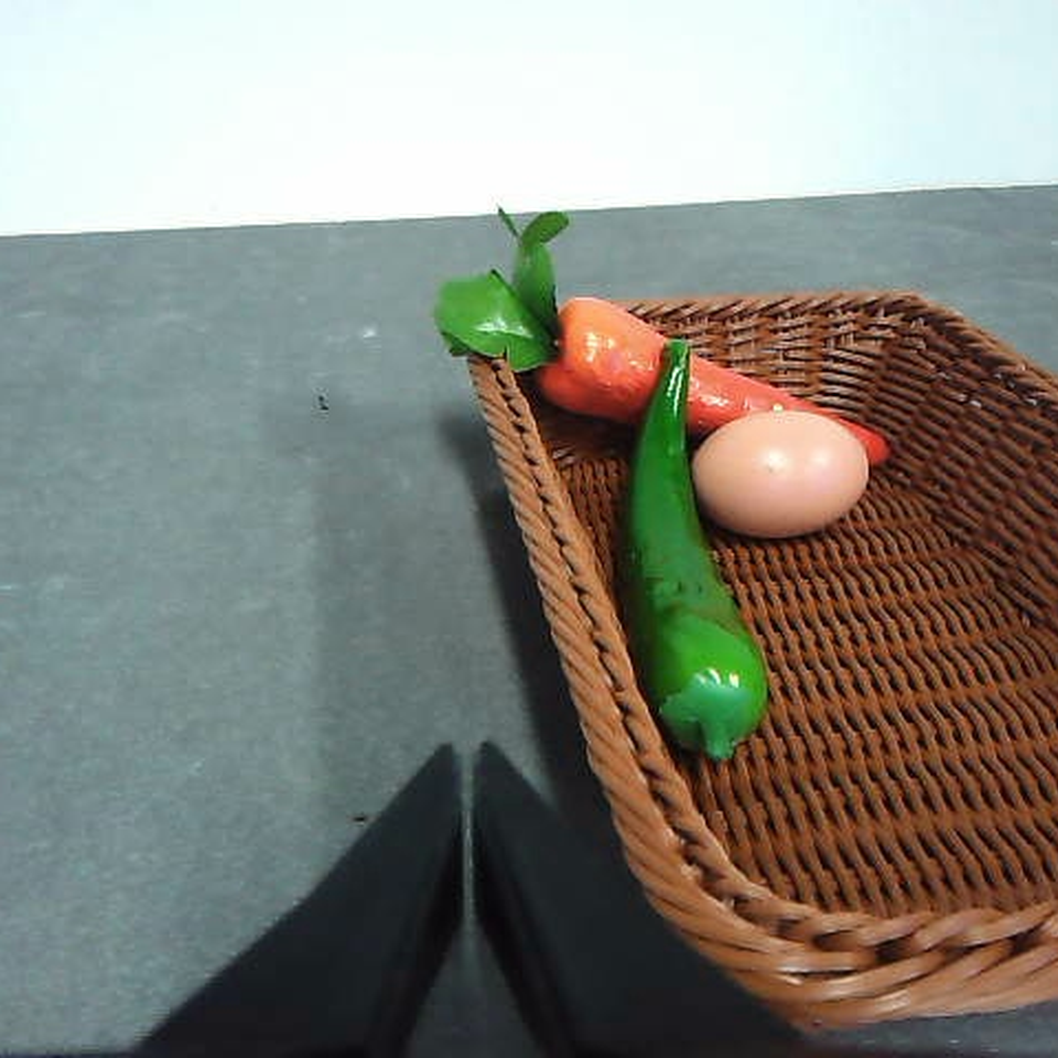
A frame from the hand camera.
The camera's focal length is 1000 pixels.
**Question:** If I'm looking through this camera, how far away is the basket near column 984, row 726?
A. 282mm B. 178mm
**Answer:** A

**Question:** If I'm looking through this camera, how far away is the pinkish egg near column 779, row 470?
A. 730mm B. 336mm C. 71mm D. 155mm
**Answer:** B

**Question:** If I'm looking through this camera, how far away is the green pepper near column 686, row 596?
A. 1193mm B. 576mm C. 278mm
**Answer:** C

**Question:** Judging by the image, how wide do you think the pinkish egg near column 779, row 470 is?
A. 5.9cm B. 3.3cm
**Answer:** A

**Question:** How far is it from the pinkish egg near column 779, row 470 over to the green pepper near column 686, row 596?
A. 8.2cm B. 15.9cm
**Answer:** A

